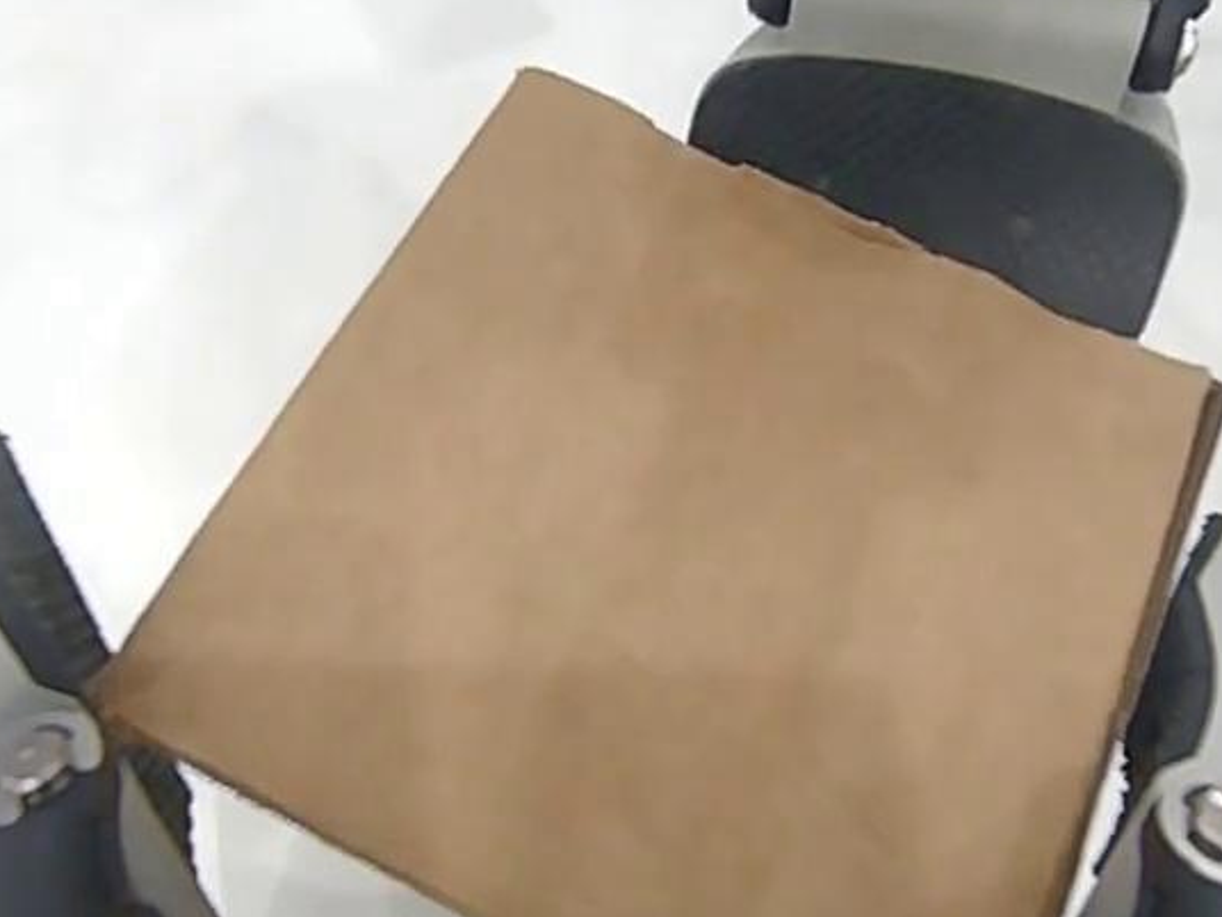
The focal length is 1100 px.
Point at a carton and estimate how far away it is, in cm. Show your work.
Pixel: (664, 612)
Edge pixels: (286, 406), (1101, 778)
Apparent size = √((1101 - 286)² + (778 - 406)²) = 896 px
Actual size ≈ 8.0 cm
Depth = focal length × actual size / apparent size = 1100 × 8.0 / 896 = 9.8 cm
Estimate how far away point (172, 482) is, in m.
0.18
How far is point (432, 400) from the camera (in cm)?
9.9
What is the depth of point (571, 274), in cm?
10.5
